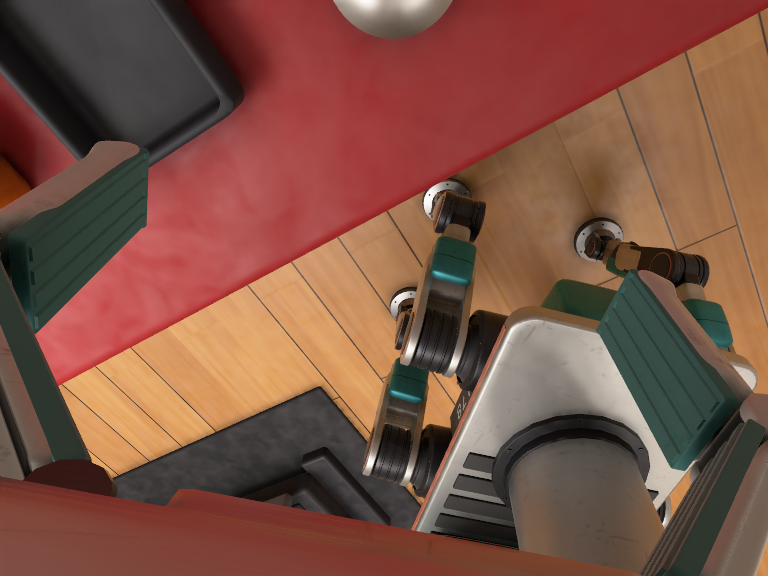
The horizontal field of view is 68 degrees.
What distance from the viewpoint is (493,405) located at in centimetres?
67.9

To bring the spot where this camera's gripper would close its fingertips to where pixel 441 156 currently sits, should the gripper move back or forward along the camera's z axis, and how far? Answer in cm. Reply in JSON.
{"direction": "forward", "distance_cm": 13.9}

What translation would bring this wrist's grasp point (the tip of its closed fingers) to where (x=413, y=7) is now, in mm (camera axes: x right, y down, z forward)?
(11, -108, 71)

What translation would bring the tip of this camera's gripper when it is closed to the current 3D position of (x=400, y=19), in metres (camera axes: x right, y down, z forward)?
(0.005, -0.105, 0.076)

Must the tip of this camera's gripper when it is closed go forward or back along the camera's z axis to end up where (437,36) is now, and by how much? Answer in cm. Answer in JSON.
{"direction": "forward", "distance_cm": 10.8}

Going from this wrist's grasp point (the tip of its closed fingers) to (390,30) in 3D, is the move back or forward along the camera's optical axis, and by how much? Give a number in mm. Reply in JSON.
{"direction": "forward", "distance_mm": 82}

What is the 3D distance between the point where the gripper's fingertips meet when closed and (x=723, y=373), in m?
0.093

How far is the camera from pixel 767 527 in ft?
0.335

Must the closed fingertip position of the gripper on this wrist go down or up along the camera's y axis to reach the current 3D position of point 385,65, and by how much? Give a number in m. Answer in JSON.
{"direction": "up", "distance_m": 0.100}

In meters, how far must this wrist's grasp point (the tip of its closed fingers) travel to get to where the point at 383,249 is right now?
1.031

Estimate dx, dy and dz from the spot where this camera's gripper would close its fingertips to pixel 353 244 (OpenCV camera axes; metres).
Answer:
(-0.066, -0.079, 1.025)

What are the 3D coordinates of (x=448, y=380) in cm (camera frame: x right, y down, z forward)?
(15.8, 22.7, 138.5)

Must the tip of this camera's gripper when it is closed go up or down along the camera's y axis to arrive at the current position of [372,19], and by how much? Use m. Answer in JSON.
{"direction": "up", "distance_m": 0.105}

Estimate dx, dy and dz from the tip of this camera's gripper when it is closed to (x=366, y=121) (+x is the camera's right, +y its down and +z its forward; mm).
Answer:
(-11, -76, 131)

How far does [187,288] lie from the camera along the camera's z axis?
363mm

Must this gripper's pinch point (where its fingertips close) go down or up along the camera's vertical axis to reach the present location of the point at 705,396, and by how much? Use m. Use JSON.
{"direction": "down", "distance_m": 0.038}

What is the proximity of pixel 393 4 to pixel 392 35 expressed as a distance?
0.016 metres

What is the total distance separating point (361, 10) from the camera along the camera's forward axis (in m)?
0.247

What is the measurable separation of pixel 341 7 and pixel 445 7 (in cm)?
4.6
